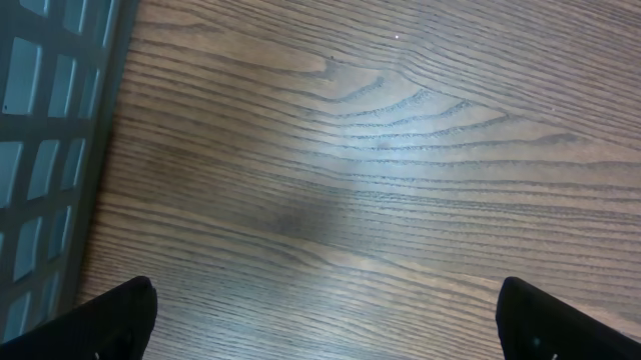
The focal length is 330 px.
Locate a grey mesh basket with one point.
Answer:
[41, 150]

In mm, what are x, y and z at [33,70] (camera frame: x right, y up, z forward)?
(-106, 41, 119)

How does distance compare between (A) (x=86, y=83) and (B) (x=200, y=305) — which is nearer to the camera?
(A) (x=86, y=83)

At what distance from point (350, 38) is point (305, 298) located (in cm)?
18.2

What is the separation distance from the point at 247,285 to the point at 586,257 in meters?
0.252

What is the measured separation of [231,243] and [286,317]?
6.7cm

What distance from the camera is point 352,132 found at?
0.221 metres

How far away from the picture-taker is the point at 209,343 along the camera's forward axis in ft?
0.761

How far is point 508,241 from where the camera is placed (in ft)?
0.778

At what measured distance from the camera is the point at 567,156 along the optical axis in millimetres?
232

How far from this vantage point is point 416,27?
0.215 metres

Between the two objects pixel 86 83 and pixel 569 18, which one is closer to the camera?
pixel 86 83

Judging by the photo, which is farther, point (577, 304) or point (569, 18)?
point (577, 304)

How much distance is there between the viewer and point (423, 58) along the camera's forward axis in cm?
21.8

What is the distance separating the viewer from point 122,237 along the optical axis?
0.718 feet

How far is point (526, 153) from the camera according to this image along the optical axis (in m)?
0.230

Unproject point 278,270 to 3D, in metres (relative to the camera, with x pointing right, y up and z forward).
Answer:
(-0.030, -0.063, 0.229)

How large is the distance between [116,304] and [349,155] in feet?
0.546
